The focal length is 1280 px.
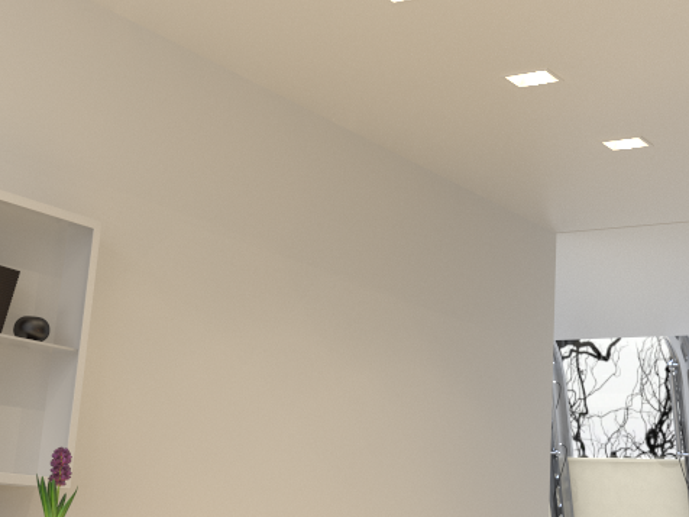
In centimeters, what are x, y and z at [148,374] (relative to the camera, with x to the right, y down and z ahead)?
(-74, 44, 495)

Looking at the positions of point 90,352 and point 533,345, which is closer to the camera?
point 90,352

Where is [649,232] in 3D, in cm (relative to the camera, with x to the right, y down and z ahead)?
(186, -16, 775)

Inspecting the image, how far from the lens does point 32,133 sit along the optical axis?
15.0 ft

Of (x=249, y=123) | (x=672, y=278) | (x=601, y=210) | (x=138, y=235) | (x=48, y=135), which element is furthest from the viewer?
(x=672, y=278)

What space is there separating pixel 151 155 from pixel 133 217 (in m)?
0.27

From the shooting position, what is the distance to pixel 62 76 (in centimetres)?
469

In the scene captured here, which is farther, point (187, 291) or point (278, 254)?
point (278, 254)

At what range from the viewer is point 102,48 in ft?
15.9

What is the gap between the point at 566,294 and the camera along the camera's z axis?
32.3 ft

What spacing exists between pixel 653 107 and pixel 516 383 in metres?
2.31

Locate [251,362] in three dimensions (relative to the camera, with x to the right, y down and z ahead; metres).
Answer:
(-0.39, 0.44, 5.45)

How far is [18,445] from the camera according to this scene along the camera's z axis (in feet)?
13.8

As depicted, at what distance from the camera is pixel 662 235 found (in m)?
7.80

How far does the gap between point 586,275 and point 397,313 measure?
3101mm

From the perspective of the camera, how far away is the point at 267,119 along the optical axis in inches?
222

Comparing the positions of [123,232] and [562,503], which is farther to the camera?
[562,503]

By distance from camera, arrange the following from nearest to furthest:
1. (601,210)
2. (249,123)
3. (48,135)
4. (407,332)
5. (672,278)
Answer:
1. (48,135)
2. (249,123)
3. (407,332)
4. (601,210)
5. (672,278)

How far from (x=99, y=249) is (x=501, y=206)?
317 cm

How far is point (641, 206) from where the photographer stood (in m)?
7.17

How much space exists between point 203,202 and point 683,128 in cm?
222

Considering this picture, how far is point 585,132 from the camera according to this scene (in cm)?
595

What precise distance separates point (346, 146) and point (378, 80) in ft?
2.39
